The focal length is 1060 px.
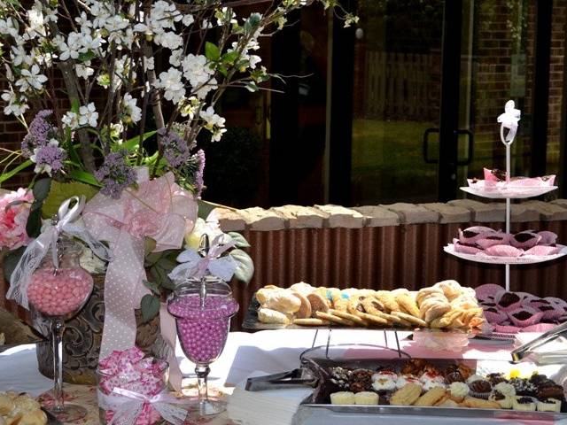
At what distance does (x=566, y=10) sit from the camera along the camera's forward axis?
700 cm

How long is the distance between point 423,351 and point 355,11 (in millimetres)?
3909

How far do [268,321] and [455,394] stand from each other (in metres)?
0.66

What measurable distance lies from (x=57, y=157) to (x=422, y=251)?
6.97 ft

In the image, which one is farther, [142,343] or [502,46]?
[502,46]

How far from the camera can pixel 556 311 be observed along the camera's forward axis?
3.04m

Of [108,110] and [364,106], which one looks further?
[364,106]

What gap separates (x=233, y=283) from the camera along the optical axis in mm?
3978

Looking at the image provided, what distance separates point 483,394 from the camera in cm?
231

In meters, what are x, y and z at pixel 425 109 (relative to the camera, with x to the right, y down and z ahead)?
(0.89, -0.65, 6.63)

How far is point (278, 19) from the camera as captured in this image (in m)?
2.59

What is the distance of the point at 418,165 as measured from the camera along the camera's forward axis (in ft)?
21.9

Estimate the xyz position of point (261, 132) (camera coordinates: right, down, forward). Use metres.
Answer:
(-0.13, -0.49, 6.46)

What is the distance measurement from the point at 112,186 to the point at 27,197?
0.30m

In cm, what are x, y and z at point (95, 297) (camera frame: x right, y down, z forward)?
(-44, 20, 248)

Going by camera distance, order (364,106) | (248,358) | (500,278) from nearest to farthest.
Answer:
(248,358)
(500,278)
(364,106)

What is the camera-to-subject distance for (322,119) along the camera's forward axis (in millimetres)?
6409

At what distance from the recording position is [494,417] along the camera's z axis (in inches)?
87.8

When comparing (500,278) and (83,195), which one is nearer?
(83,195)

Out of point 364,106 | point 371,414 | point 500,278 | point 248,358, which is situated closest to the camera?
point 371,414

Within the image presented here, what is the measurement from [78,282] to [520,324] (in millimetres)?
1308

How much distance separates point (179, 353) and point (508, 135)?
4.24 feet

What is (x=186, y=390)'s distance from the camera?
8.43ft
